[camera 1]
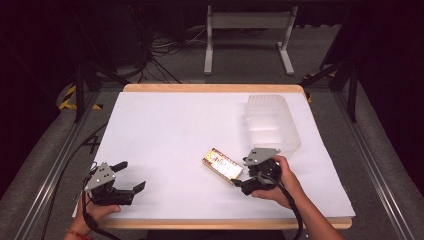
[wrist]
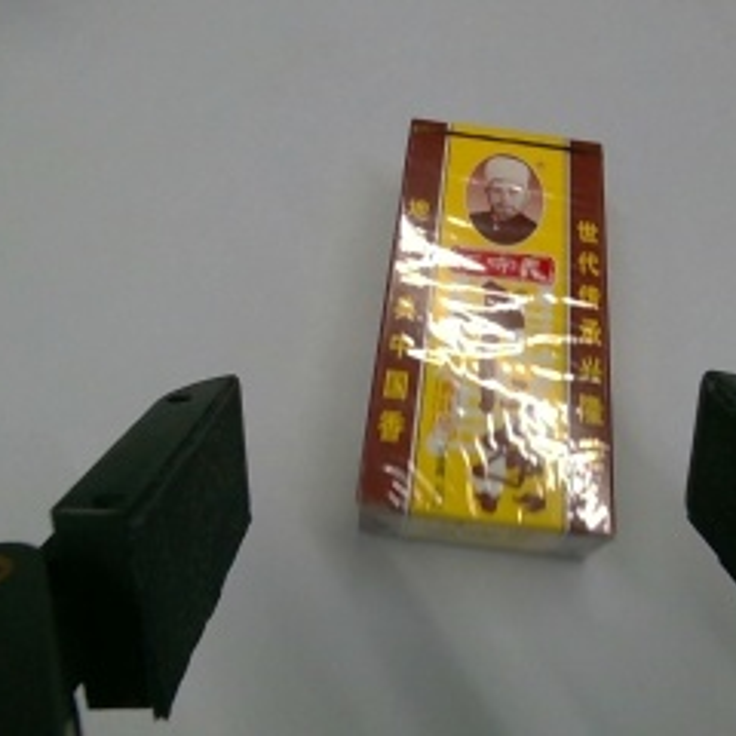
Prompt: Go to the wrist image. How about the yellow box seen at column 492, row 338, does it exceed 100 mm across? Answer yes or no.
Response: No.

